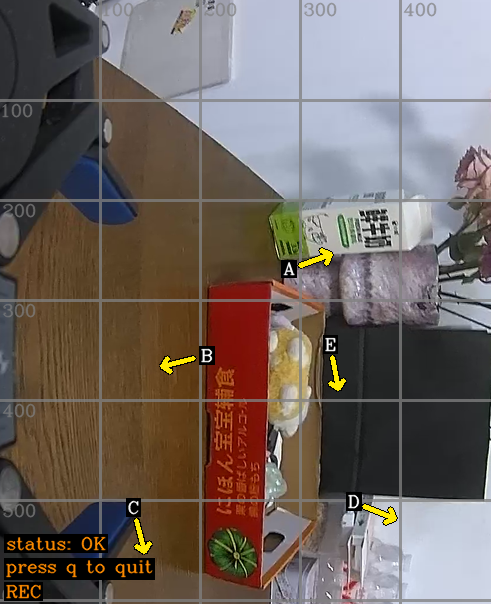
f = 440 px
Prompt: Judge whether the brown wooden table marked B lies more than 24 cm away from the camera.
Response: Yep.

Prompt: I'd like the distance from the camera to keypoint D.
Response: 67.3 cm.

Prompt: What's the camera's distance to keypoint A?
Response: 63.3 cm.

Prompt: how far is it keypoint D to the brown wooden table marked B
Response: 55.4 cm.

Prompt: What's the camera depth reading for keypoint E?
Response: 63.1 cm.

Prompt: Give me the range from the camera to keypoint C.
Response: 32.9 cm.

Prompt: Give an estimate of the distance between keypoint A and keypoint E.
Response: 20.0 cm.

